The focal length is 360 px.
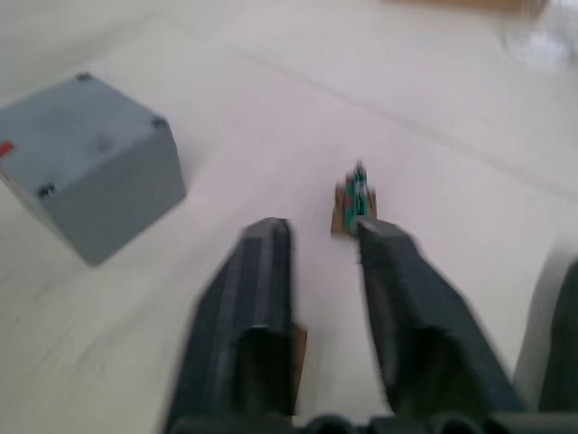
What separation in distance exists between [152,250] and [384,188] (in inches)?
5.44

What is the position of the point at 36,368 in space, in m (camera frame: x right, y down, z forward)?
(-0.103, 0.062, 0.142)

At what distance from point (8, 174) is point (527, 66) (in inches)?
16.89

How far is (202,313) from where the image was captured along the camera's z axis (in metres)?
0.067

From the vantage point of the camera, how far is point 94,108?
0.588 feet

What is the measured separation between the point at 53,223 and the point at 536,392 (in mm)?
217

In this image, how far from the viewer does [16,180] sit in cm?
14.3

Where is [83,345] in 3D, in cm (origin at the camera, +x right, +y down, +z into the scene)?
(-8.8, 5.6, 14.9)

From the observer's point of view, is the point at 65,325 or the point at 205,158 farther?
the point at 205,158

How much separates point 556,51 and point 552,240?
261mm

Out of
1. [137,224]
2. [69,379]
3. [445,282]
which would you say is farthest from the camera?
[137,224]

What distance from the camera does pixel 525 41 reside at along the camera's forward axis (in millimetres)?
348

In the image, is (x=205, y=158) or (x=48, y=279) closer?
(x=48, y=279)

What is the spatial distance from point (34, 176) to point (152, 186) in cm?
5.4

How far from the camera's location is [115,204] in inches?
6.80

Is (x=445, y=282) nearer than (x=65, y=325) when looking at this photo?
Yes

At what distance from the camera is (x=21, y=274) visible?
17.0cm

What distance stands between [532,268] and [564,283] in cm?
1.5

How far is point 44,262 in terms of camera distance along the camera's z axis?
0.576ft

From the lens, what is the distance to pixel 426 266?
0.071 metres

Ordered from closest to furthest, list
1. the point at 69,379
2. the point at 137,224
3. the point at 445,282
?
the point at 445,282 → the point at 69,379 → the point at 137,224

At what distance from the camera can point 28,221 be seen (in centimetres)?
19.2

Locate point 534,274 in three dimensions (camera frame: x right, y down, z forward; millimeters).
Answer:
(127, 31, 182)
